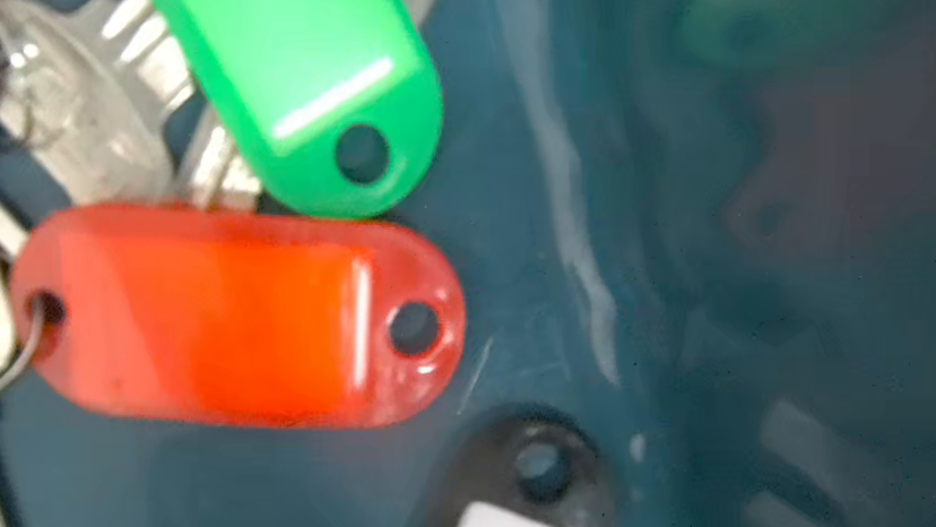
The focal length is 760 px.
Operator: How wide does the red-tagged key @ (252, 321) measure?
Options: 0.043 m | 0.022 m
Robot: 0.022 m
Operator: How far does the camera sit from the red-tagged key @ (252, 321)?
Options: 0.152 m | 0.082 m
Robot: 0.082 m
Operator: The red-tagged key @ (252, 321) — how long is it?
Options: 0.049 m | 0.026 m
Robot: 0.049 m
